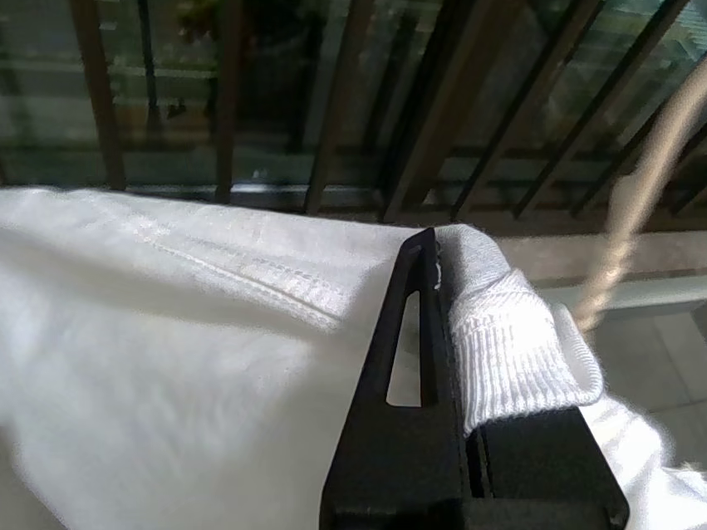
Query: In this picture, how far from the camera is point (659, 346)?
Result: Around 53.3 inches.
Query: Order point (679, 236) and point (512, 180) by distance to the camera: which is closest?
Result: Point (512, 180).
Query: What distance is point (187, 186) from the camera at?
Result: Around 33.1 inches.
